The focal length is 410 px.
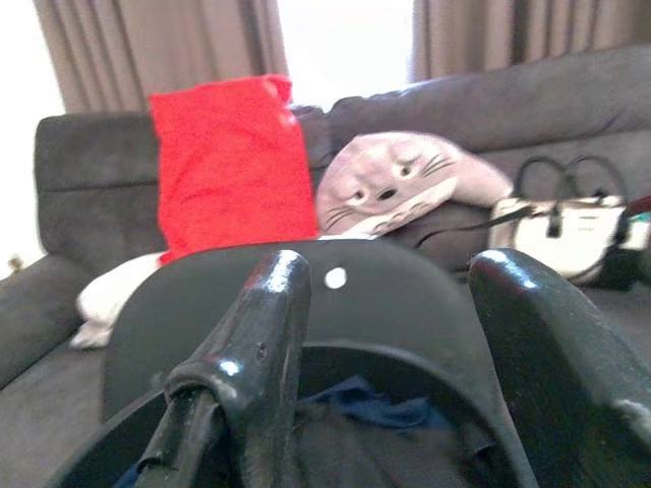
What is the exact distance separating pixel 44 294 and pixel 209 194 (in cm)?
46.1

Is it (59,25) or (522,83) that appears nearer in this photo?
(522,83)

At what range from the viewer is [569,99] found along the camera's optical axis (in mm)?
1022

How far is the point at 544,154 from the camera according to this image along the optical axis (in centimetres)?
104.5

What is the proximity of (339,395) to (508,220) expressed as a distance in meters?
0.644

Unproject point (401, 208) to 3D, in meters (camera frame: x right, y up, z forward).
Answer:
(0.175, 0.075, 0.963)

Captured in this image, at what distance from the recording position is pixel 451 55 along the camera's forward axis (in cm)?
130.9

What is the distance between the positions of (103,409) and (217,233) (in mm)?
480

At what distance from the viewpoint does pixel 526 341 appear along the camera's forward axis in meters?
0.077

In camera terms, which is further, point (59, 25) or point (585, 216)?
point (59, 25)

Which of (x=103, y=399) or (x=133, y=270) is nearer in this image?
(x=103, y=399)

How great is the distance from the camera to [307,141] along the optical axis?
109.7 centimetres

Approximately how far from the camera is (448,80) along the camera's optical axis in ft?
3.661

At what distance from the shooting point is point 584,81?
3.355ft

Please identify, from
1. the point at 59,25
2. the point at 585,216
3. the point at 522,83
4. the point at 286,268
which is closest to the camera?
the point at 286,268

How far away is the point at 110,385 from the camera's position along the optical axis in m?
0.493

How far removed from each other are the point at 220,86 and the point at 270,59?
0.319m

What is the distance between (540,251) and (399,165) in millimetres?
355

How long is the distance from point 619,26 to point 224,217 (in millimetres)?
1210

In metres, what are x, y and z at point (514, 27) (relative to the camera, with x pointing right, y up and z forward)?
(0.575, 0.652, 1.255)

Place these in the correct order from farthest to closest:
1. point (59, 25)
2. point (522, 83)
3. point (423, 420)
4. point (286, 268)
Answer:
1. point (59, 25)
2. point (522, 83)
3. point (423, 420)
4. point (286, 268)

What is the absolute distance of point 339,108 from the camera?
3.758 feet

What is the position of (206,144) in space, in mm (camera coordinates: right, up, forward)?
(-289, 233, 1000)
